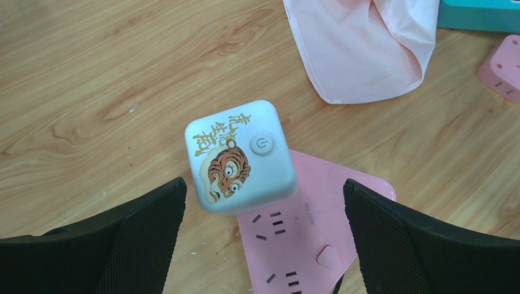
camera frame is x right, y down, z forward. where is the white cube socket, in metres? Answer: (-0.013, 0.007, 0.145)
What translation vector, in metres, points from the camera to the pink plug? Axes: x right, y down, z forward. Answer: (0.240, -0.081, 0.267)
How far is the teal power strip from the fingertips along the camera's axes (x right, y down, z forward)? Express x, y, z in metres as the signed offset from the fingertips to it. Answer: (0.236, -0.157, 0.122)
